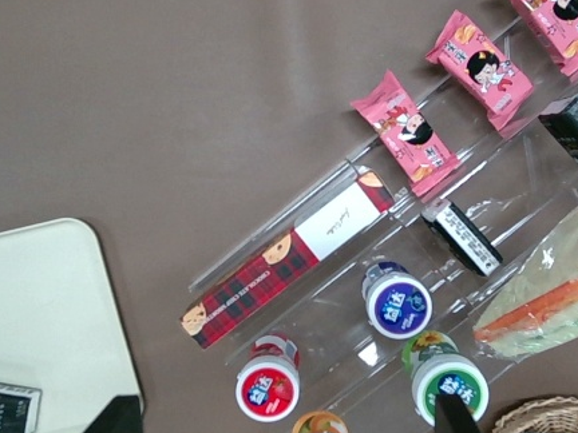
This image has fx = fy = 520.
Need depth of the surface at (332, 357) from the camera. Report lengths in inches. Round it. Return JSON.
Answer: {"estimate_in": 24}
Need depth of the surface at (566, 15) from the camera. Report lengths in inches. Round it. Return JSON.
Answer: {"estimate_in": 20}
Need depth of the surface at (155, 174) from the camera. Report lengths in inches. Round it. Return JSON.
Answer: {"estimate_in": 24}
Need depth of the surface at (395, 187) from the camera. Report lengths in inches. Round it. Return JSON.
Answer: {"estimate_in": 23}
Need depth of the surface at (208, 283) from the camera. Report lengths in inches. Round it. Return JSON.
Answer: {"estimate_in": 24}
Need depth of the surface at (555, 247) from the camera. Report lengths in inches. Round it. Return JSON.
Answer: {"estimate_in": 16}
